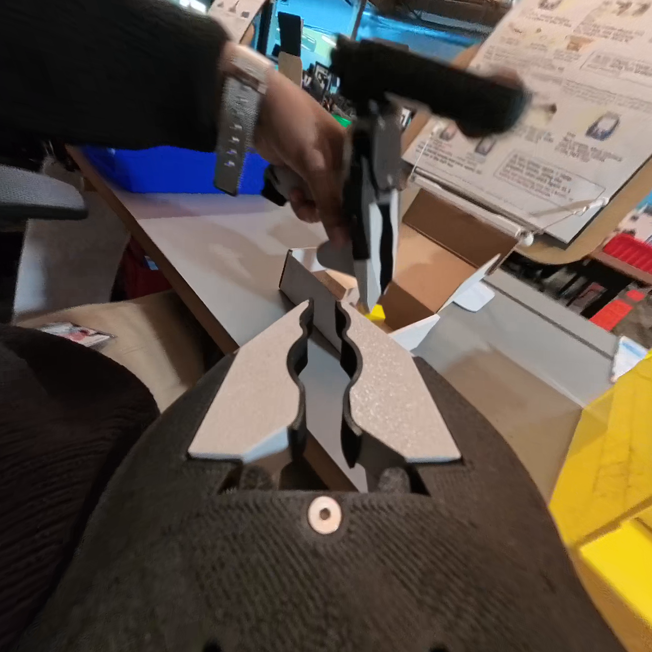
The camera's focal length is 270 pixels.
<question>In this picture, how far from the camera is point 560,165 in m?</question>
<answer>0.37 m.</answer>
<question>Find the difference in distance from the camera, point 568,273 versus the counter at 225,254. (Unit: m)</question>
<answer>3.80 m.</answer>
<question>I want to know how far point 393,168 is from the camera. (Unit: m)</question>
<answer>0.22 m.</answer>
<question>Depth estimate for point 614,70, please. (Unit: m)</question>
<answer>0.35 m.</answer>
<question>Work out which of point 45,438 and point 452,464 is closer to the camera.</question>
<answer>Point 452,464.</answer>
